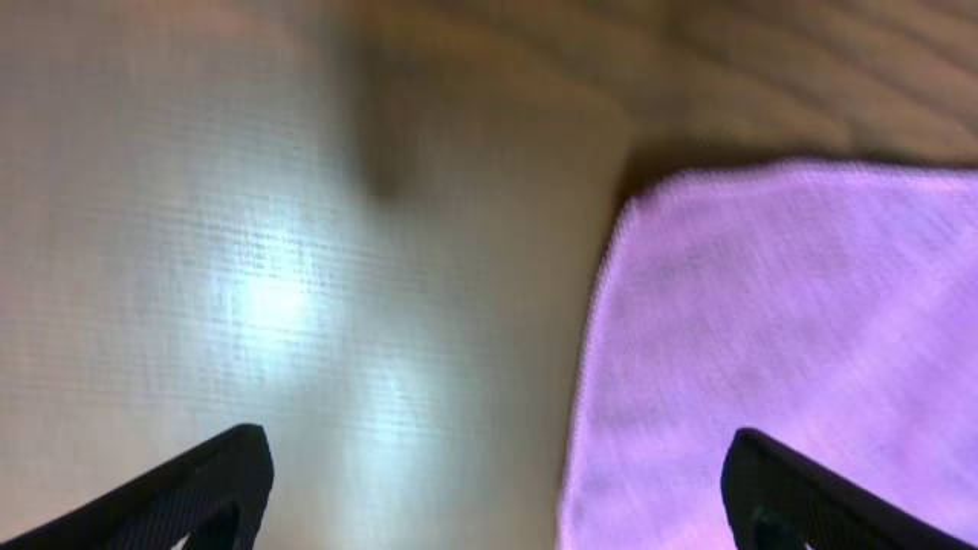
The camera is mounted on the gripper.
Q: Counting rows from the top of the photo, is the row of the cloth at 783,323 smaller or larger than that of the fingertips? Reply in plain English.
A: The row number is smaller for the cloth at 783,323.
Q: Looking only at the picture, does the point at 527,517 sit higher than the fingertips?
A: No.
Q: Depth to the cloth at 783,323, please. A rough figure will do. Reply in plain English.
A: Estimated at 19 centimeters.
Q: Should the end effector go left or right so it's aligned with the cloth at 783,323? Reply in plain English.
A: From what I can see, right.
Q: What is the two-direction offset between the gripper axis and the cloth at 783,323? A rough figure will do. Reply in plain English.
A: Go 11 centimeters to the right and 3 centimeters down.
